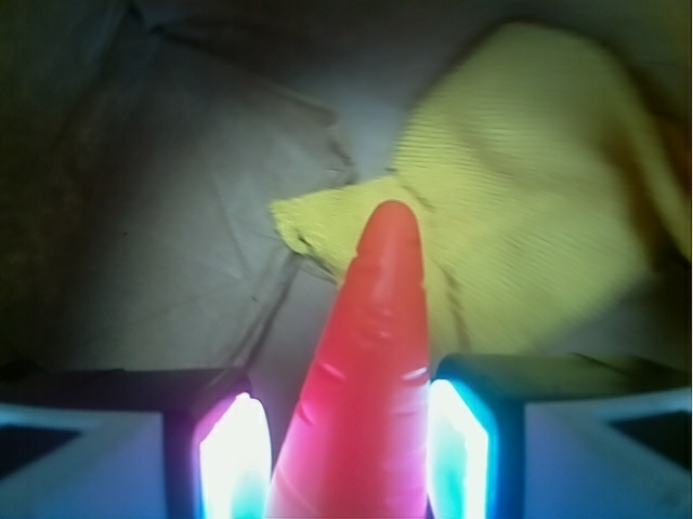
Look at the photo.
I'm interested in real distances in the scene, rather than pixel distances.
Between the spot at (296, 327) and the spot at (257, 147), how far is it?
2.9 inches
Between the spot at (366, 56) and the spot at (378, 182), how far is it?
1.9 inches
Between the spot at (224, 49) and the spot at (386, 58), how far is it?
2.5 inches
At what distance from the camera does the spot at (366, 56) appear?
5.2 inches
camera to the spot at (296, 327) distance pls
5.7 inches
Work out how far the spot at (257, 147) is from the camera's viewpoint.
5.7 inches
